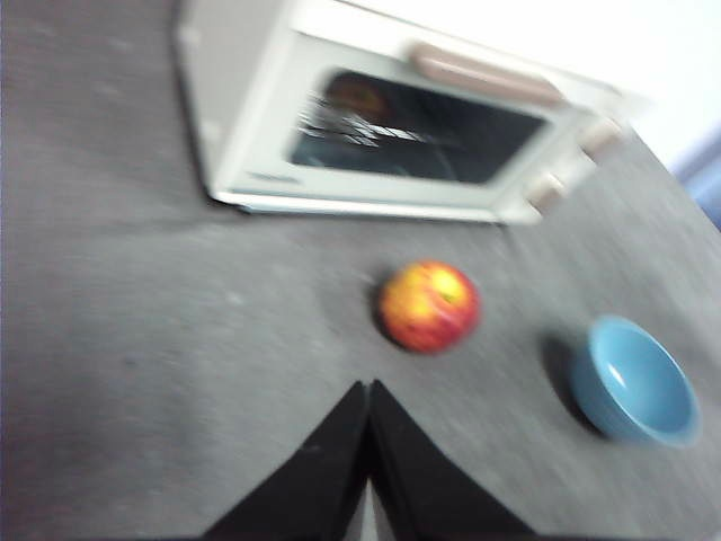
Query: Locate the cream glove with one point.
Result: Not in the image
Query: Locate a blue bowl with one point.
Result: <632, 382>
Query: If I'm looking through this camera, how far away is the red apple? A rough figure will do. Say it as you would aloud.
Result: Three hundred ninety millimetres
